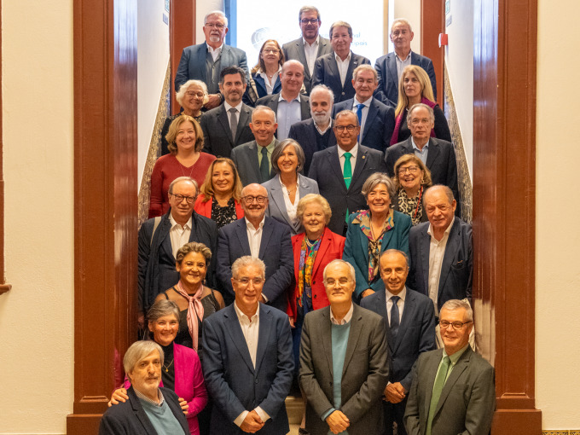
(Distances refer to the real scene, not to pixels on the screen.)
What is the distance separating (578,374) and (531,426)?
0.38 metres

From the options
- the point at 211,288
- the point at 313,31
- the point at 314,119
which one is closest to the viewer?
the point at 211,288

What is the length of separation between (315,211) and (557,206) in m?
1.40

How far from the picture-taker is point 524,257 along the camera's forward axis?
14.3ft

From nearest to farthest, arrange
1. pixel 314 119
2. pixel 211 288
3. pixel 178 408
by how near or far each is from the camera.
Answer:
pixel 178 408 < pixel 211 288 < pixel 314 119

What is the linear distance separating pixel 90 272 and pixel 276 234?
1165 millimetres

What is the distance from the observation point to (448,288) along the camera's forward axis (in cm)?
470

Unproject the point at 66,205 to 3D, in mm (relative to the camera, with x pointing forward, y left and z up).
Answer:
(4320, 1178, 61)

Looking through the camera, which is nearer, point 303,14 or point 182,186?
point 182,186

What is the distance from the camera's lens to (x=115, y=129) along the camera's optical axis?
4.35 meters

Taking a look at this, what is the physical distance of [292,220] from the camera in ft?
17.2

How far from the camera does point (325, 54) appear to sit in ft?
22.7

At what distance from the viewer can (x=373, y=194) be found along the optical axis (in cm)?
493

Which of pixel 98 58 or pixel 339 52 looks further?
pixel 339 52

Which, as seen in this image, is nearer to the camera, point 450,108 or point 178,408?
point 178,408

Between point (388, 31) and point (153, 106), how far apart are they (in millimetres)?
3281

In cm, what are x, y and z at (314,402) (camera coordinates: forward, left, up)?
(424, -13, -95)

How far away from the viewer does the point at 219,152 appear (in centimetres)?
604

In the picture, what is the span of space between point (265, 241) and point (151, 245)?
0.68 meters

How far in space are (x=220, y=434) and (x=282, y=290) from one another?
36.9 inches

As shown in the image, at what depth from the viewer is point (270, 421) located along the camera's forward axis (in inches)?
170

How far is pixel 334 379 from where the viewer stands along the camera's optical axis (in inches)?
170

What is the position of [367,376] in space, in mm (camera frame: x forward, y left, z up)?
(4324, -406, -838)
